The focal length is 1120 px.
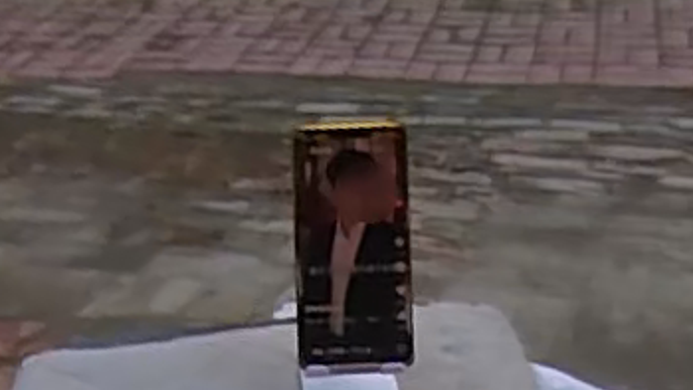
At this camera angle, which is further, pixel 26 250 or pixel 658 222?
pixel 658 222

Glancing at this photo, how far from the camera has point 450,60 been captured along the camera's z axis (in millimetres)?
2960

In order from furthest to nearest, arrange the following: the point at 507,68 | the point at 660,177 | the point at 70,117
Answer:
1. the point at 507,68
2. the point at 70,117
3. the point at 660,177

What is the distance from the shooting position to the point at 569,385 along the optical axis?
55.36 inches

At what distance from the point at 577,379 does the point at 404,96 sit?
57.74 inches

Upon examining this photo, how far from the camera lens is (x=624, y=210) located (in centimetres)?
205.7

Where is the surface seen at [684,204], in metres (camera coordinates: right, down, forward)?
(0.602, 0.019, 2.058)

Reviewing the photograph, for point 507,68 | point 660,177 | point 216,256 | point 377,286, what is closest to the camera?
point 377,286

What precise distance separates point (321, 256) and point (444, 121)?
79.51 inches

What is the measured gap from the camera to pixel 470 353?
0.777m

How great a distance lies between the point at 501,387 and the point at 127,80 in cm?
224.0

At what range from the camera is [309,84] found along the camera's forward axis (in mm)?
2817

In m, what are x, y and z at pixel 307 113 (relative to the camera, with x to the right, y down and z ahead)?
(-0.092, -0.191, 2.651)

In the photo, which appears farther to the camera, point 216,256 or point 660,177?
point 660,177

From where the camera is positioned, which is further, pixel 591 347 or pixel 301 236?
pixel 591 347

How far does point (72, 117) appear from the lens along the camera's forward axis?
251.2cm

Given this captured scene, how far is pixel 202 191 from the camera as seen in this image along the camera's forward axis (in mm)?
2031

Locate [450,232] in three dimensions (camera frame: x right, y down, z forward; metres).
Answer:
(0.181, 0.066, 1.975)

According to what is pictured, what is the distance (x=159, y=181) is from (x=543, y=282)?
771 millimetres

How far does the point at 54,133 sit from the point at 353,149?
1863mm

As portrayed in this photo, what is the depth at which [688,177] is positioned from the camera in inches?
86.51

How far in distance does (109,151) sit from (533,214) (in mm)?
891

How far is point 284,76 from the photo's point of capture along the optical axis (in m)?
2.874
